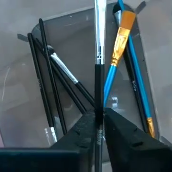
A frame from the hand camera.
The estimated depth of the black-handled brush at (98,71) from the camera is 10.2 cm.
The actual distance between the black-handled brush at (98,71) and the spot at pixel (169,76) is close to 11.0 cm.
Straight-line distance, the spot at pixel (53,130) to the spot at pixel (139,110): 10.3 cm.
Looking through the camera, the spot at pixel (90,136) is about 6.7 cm away.
